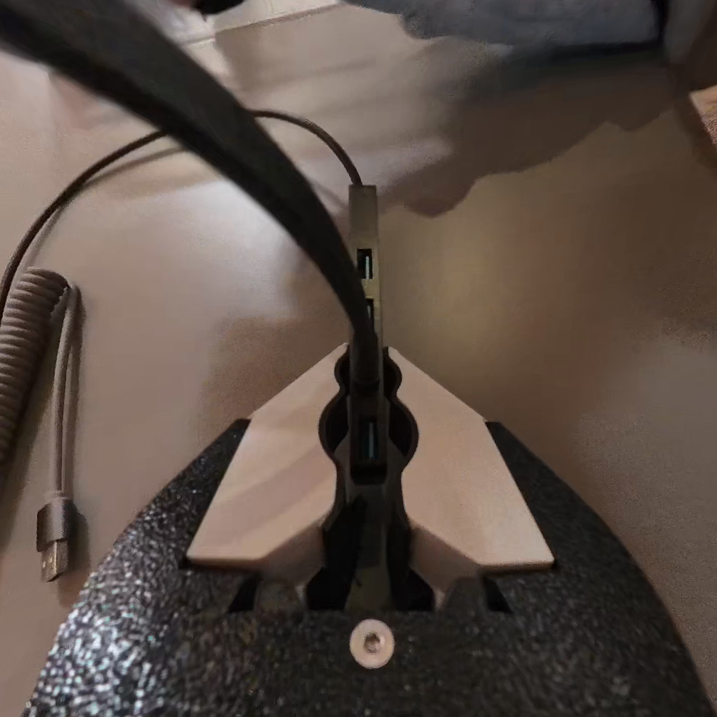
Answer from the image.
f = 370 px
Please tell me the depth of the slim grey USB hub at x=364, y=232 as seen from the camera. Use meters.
0.134 m
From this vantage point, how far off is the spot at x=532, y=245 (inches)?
6.8 in
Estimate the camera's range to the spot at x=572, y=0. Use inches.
7.2 in
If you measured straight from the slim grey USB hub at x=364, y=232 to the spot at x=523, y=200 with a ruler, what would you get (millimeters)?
98 mm
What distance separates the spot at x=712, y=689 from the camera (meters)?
0.098 m
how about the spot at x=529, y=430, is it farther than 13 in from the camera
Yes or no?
no
